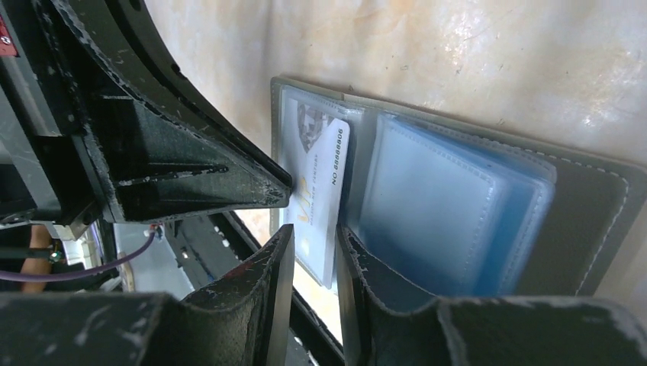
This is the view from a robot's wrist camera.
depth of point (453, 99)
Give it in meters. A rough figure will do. The depth is 0.11 meters.
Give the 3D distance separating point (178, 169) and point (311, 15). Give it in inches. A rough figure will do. Straight line: 4 inches.
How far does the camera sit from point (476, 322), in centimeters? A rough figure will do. Its depth is about 3 centimeters.
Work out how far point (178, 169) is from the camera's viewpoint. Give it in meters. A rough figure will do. Approximately 0.15 meters.
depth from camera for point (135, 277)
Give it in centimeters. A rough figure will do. Roughly 66 centimeters.
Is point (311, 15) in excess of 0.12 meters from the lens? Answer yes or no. Yes
